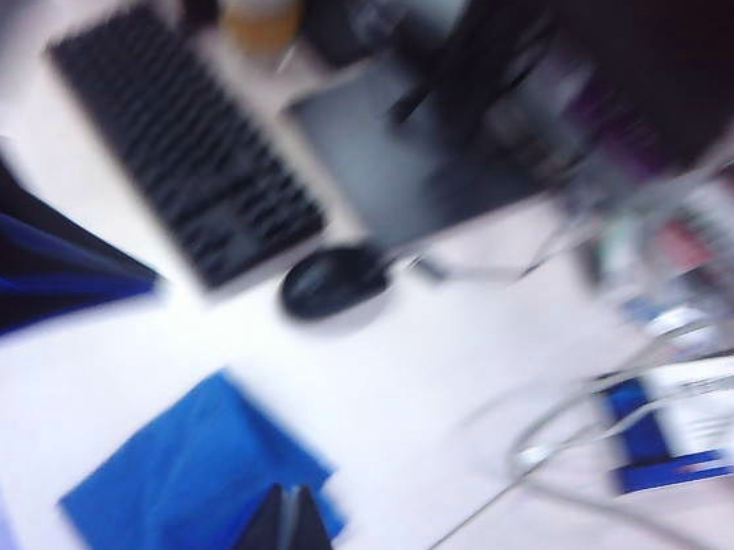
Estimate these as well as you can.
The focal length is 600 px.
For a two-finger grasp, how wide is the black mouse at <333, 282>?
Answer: Around 0.061 metres.
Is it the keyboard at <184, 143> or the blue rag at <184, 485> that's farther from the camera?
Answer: The keyboard.
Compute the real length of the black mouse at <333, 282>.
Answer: Around 0.105 metres.
